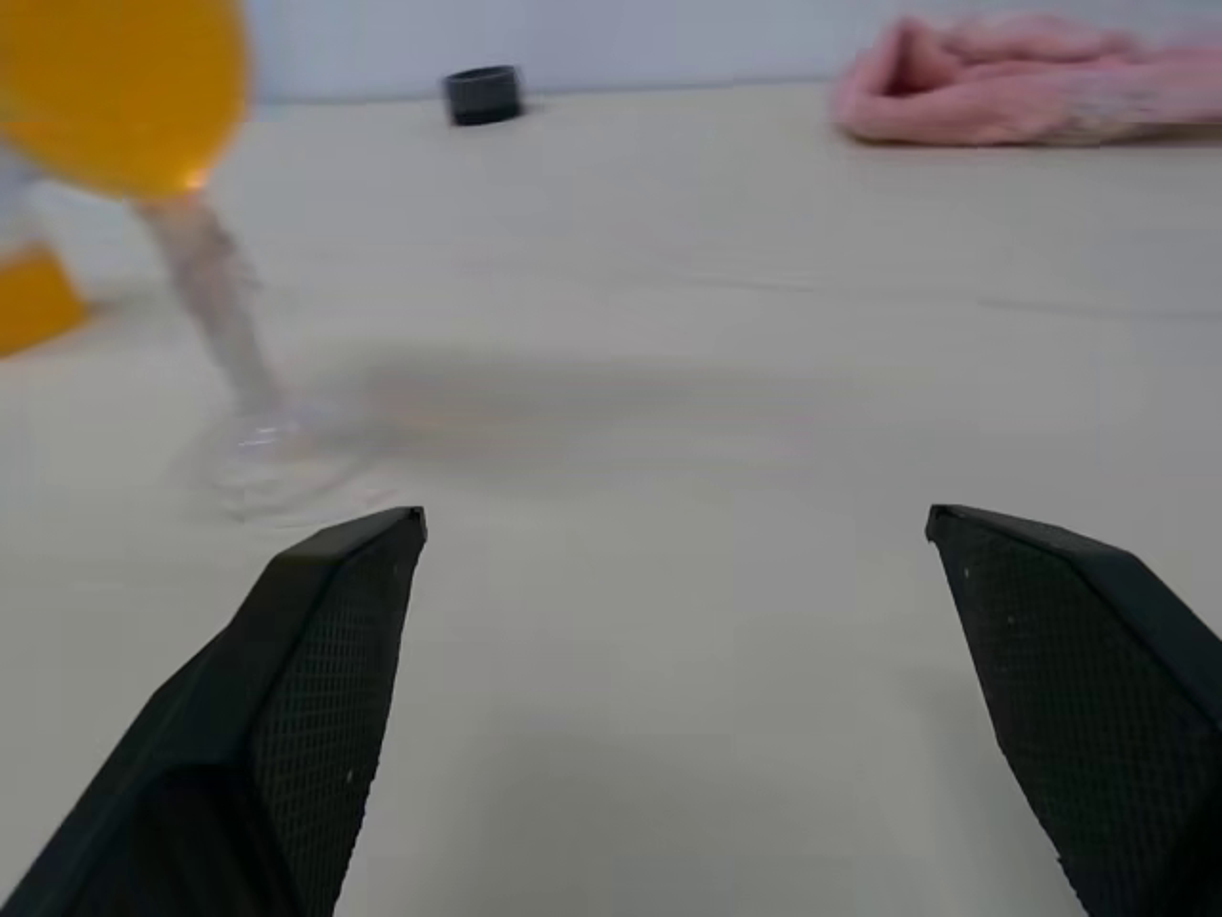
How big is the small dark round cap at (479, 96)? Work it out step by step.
Physical span ≈ 5.9 cm
Endpoints: (448, 101), (518, 90)
Span in the image = √((518 - 448)² + (101 - 90)²) = 71 px
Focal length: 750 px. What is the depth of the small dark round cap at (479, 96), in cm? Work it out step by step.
Depth = focal length · physical span / span in the image = 750 · 5.9 / 71 = 62.3 cm
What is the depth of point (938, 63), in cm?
43.2
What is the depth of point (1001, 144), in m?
0.405
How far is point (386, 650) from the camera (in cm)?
8.6
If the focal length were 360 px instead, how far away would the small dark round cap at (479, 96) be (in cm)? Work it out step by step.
Depth = focal length · physical span / span in the image = 360 · 5.9 / 71 = 29.9 cm
